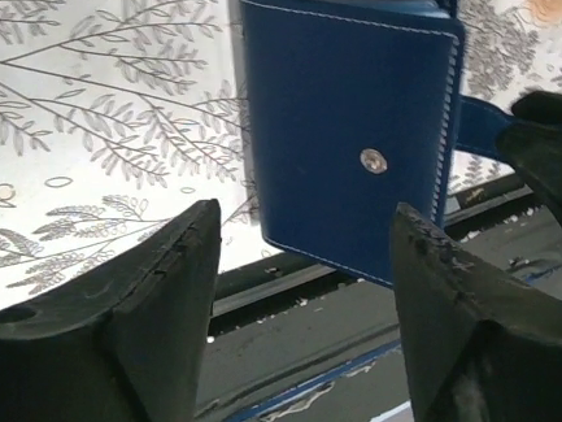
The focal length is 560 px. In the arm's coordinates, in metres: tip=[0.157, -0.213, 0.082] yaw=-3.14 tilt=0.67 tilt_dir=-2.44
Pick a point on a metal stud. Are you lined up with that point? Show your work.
Metal stud: at (374, 162)
Going straight down, the gripper lands at: (200, 117)
Offset right in the picture ~ 0.041 m
Offset up in the picture ~ -0.006 m
Picture right, in the arm's axes = (cos(yaw), sin(yaw)) = (cos(-3.14), sin(-3.14)) = (-1.000, -0.002)
Picture up, in the arm's axes = (-sin(yaw), cos(yaw)) = (0.002, -1.000)
Move = offset right * picture right + offset up * picture up = 0.041 * (-1.000, -0.002) + (-0.006) * (0.002, -1.000) = (-0.041, 0.006) m
New position = tip + move = (0.157, -0.213) + (-0.041, 0.006) = (0.116, -0.207) m
Length of the move = sqrt((-0.041)**2 + 0.006**2) = 0.041 m
Lined up (within 0.02 m)? 0.041 >= 0.02, so no
